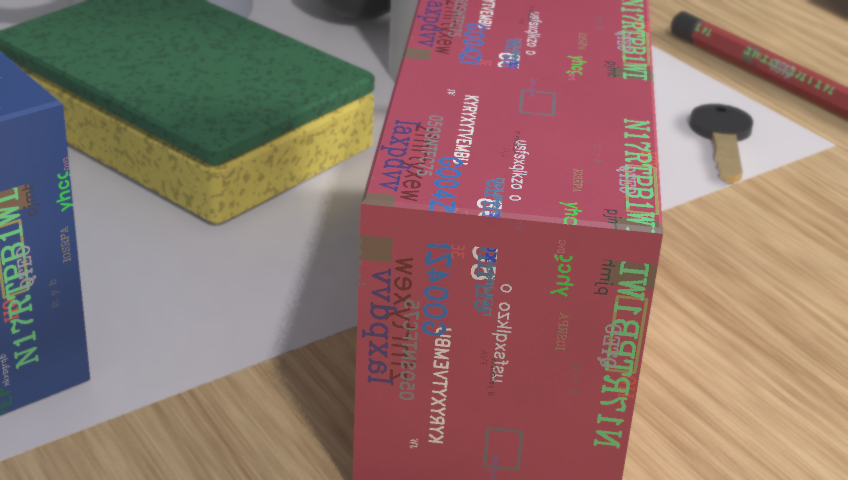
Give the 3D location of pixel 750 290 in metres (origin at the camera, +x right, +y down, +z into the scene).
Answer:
(0.090, 0.014, 0.393)

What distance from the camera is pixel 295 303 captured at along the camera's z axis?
1.234 feet

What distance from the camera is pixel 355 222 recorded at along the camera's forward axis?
41.1 cm

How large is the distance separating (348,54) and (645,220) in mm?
248

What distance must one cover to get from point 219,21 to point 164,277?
0.11 meters

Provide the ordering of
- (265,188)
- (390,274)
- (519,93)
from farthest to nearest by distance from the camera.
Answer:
1. (265,188)
2. (519,93)
3. (390,274)

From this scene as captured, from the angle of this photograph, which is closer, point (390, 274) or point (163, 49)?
point (390, 274)

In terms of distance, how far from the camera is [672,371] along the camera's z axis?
1.182ft

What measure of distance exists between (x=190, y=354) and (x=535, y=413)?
10.0 cm

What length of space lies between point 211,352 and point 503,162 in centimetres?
10.5

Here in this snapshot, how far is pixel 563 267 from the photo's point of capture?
27.9 centimetres

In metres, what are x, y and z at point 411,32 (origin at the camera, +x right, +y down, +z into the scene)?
(-0.003, -0.050, 0.342)

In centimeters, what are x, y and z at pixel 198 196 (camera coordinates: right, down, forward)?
(-6.4, -1.2, 40.3)

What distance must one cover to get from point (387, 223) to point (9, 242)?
90mm

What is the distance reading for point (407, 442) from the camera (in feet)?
1.01

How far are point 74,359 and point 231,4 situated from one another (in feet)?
0.68

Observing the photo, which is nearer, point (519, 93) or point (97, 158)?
point (519, 93)

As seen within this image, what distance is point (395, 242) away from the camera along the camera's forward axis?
0.920ft

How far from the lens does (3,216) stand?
0.31 m

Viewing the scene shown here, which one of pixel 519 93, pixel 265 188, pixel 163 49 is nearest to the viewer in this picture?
pixel 519 93

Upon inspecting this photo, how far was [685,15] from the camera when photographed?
52.6cm

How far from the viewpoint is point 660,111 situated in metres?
0.48
